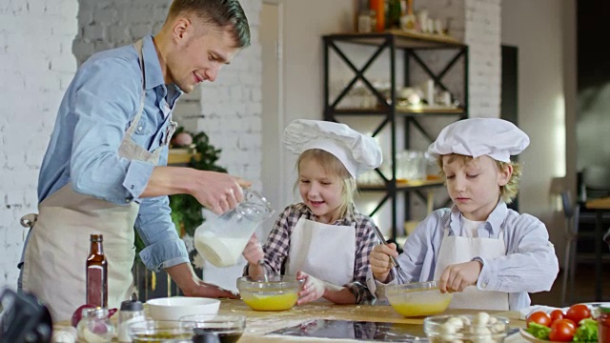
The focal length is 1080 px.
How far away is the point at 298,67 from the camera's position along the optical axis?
285 inches

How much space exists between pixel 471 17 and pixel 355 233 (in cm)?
554

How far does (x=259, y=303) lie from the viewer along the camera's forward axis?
117 inches

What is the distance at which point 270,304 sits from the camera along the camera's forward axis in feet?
9.71

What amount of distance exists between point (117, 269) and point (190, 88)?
538mm

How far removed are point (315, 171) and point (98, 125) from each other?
101 cm

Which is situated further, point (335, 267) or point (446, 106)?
point (446, 106)

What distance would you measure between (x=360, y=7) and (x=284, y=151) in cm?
153

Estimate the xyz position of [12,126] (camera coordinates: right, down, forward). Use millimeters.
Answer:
(-1144, -177, 4223)

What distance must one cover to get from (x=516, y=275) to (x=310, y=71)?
14.9ft

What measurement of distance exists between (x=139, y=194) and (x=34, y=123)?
6.15 ft

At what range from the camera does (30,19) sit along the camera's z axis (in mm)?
4281

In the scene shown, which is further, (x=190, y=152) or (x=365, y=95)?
(x=365, y=95)

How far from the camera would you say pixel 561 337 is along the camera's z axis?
2238 mm

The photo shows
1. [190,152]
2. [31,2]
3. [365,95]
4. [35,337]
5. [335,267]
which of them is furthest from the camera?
[365,95]

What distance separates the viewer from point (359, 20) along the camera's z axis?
769cm

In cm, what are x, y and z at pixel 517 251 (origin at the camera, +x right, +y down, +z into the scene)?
(62, 23, 315)

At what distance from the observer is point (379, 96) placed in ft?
25.2

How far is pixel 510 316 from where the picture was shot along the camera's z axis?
9.09ft

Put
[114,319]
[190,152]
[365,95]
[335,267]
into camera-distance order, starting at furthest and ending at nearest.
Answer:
[365,95]
[190,152]
[335,267]
[114,319]

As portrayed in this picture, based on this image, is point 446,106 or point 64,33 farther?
point 446,106

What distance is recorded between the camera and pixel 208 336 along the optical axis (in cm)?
199

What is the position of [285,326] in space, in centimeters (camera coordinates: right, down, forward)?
(-5, 39, 271)
